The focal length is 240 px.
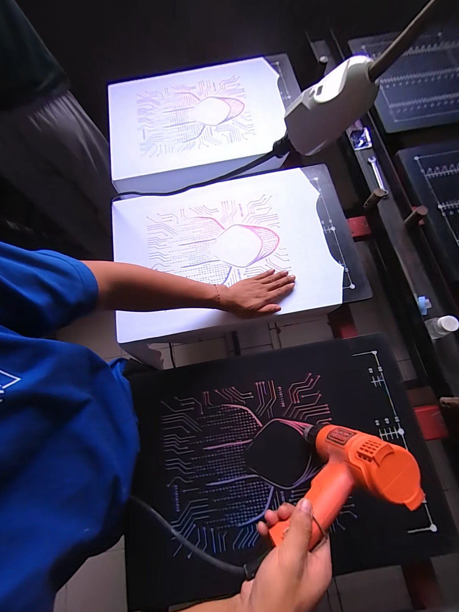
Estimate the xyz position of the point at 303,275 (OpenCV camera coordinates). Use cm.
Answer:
(17.9, -7.3, 59.6)

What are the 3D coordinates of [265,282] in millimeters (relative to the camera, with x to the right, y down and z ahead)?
(85, -53, 569)

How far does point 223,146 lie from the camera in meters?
0.766

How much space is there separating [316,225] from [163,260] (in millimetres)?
406

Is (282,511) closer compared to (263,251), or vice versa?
(282,511)

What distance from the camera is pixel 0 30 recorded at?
67.0 cm

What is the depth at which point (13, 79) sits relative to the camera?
75.7 cm

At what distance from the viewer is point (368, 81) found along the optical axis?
0.167m

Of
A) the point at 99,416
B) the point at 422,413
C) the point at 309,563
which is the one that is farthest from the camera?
the point at 422,413

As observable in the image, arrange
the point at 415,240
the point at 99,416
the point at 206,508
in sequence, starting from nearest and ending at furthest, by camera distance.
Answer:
1. the point at 99,416
2. the point at 206,508
3. the point at 415,240

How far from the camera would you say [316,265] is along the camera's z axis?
0.604 meters

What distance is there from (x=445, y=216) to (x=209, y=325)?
658 millimetres

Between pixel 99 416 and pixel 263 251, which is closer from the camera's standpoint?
pixel 99 416

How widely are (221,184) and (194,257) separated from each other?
0.800ft

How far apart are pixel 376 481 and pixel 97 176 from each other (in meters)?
1.236

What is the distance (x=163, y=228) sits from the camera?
670 mm

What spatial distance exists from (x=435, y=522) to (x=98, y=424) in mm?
608

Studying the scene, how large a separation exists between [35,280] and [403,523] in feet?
2.284

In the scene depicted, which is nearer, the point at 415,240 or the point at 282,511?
the point at 282,511

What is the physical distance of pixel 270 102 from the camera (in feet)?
3.165

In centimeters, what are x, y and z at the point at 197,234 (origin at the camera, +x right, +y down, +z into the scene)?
(-8.3, -18.7, 65.6)

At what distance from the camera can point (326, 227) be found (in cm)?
63.6

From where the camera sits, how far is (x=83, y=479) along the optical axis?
30.5 centimetres
